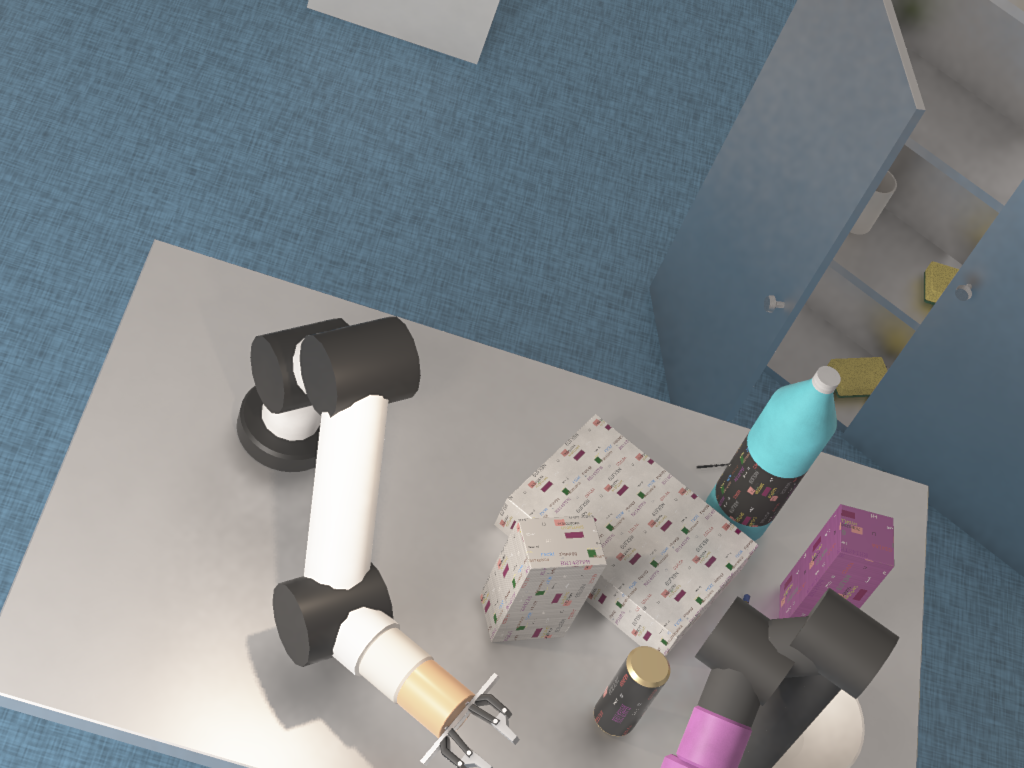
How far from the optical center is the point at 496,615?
89.59 inches

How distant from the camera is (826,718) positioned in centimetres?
233.8

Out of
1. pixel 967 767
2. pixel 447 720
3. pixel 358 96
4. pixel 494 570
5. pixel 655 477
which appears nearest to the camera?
pixel 447 720

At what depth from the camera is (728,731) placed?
1.868 meters

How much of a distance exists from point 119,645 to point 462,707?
1.333ft

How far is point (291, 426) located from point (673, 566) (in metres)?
0.502

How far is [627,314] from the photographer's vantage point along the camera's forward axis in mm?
3558

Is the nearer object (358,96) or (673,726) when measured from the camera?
(673,726)

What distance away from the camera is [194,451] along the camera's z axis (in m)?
2.344

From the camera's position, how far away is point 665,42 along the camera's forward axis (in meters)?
4.052

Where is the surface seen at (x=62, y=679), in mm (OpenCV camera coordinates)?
(-500, 329, 2118)

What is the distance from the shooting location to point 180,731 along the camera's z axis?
212.0 centimetres

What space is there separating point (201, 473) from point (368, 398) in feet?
1.038

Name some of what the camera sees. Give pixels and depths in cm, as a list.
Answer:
- can (632, 690): 217.9 cm
- box (638, 533): 237.4 cm

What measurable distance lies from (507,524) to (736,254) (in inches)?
39.08

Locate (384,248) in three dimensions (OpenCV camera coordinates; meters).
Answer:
(-0.234, -0.249, 3.492)

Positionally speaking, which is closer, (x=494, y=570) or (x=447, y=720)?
(x=447, y=720)

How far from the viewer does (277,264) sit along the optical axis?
3.401 meters
